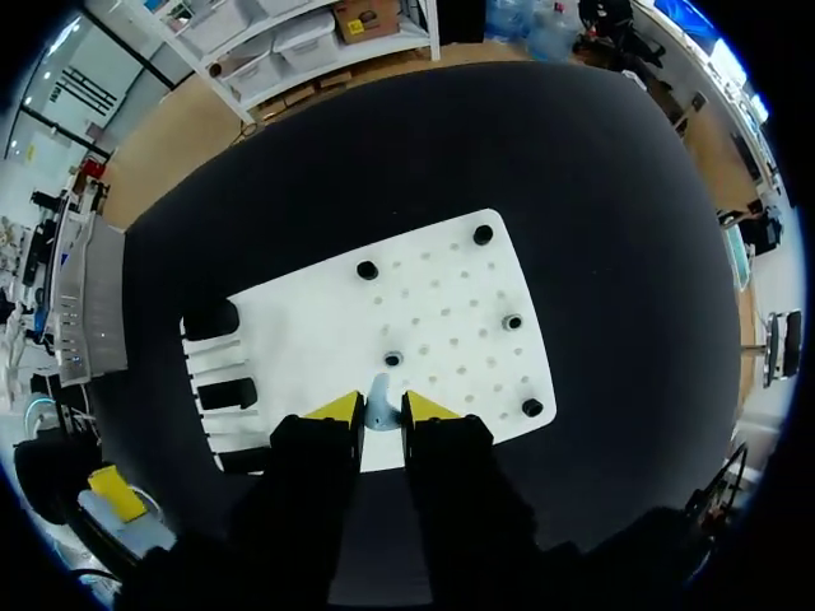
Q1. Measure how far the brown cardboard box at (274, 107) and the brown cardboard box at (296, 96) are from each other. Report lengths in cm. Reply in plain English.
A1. Between the brown cardboard box at (274, 107) and the brown cardboard box at (296, 96), the distance is 14.2 cm.

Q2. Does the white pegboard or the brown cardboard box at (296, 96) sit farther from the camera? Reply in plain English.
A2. When the white pegboard and the brown cardboard box at (296, 96) are compared by camera distance, the farther is the brown cardboard box.

